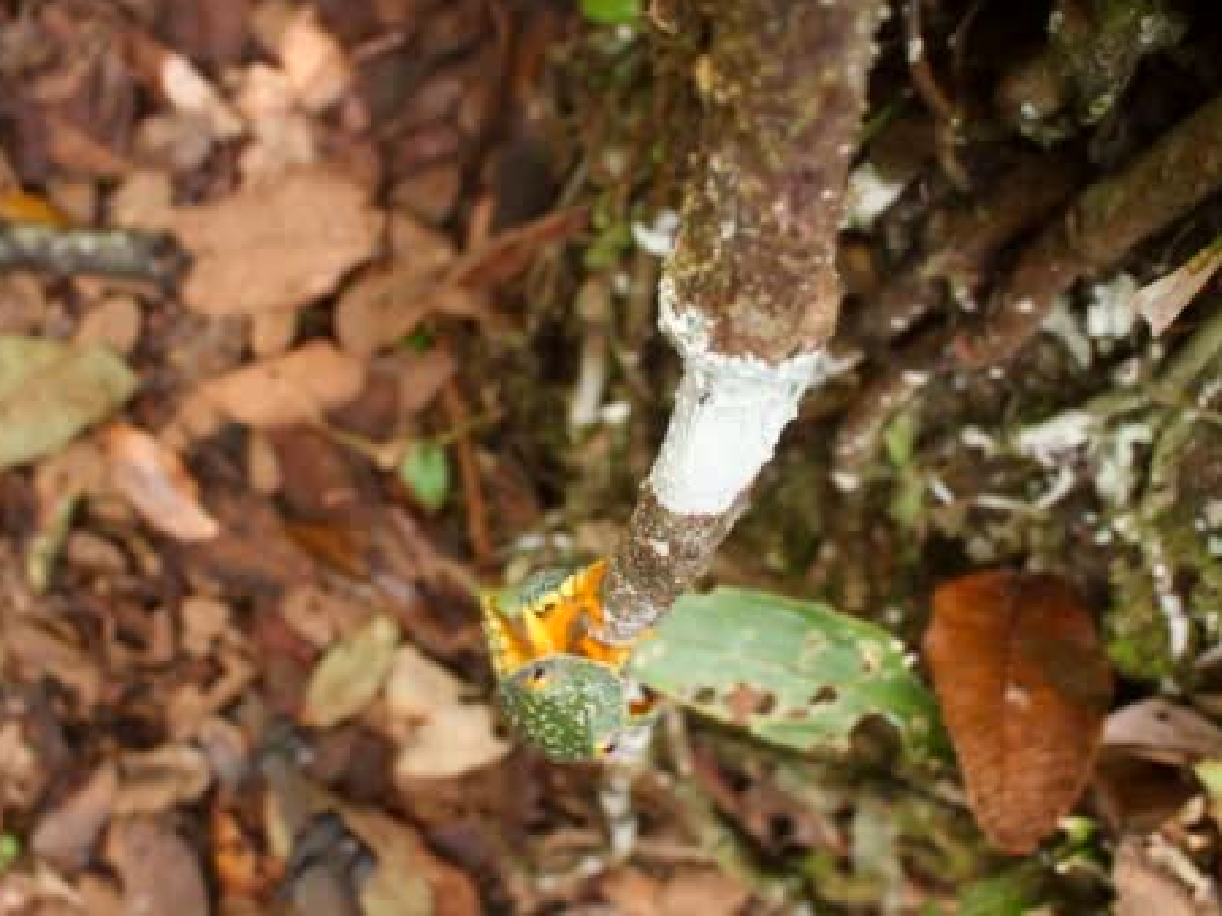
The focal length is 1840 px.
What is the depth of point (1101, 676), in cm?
63.9
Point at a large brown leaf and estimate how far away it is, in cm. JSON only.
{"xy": [1020, 697], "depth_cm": 63.8}
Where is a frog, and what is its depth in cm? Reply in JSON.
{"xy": [562, 668], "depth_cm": 54.7}
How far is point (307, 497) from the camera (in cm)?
82.7
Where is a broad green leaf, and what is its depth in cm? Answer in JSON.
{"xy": [787, 670], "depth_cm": 67.0}
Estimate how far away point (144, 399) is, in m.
0.828
